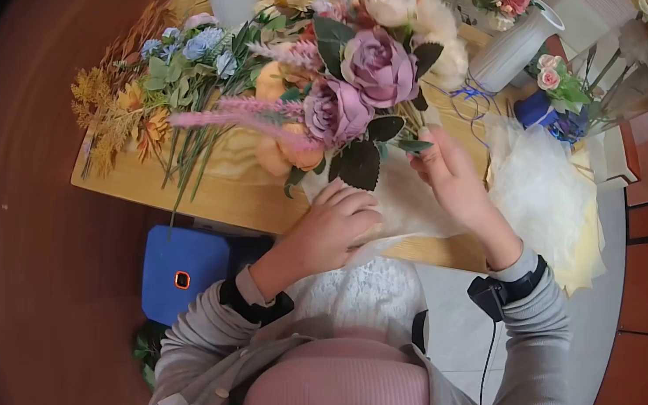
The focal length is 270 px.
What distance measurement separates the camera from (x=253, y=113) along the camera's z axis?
0.167m

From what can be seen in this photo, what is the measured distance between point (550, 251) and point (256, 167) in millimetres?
518

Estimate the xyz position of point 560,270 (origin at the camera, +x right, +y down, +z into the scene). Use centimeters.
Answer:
(47.7, 12.9, 37.5)

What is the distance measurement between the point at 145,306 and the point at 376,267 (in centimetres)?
65.7

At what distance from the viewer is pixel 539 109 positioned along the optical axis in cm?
38.9

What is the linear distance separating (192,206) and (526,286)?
0.473 m

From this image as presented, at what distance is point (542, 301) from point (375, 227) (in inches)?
10.10

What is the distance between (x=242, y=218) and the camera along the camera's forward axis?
38.3 cm

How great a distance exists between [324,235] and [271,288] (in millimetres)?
95

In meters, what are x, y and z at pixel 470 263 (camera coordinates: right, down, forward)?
(0.234, 0.095, 0.378)

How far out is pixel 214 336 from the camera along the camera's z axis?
298 mm

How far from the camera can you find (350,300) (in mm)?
441

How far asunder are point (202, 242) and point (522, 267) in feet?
2.261

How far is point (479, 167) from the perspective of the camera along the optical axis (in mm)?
407

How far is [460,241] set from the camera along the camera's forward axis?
1.237 feet

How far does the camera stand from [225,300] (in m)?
0.306

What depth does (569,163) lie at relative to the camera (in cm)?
39.4

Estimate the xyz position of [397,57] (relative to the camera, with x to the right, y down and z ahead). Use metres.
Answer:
(0.041, -0.088, 0.139)
